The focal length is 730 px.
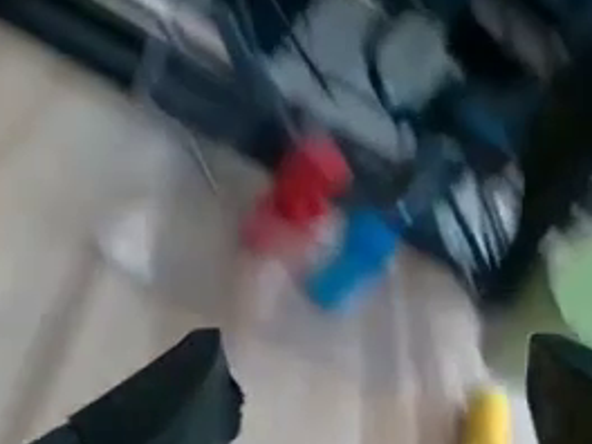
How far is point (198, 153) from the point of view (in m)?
0.547

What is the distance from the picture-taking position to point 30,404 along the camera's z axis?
334 millimetres

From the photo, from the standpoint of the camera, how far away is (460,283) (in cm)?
63.5

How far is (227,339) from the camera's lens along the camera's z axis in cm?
43.1

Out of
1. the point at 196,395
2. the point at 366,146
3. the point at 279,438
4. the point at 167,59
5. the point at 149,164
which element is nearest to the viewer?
the point at 196,395

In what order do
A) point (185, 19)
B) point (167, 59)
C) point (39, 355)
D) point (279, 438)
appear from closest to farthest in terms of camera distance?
1. point (39, 355)
2. point (279, 438)
3. point (167, 59)
4. point (185, 19)

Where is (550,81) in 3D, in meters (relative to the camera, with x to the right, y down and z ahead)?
(0.077, -0.043, 0.219)

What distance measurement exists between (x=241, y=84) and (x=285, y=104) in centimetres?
4.3

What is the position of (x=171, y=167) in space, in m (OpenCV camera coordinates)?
(-0.087, -0.039, 0.518)

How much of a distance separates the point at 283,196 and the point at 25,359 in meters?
0.203

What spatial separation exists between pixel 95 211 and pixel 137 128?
10.2 cm

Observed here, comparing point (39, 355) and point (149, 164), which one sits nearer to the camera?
point (39, 355)

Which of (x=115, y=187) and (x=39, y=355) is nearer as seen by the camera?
(x=39, y=355)

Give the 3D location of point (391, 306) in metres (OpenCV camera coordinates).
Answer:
(0.072, 0.063, 0.549)

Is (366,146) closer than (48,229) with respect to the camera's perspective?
No

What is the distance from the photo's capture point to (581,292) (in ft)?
0.537

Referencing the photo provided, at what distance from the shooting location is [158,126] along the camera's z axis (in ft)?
1.778

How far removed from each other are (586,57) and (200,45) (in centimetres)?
40.5

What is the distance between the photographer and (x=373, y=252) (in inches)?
19.11

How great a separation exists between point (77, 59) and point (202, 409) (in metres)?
0.494

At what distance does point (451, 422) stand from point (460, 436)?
0.035ft

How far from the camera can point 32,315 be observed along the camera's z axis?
0.369 meters

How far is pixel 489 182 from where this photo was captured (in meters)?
0.602
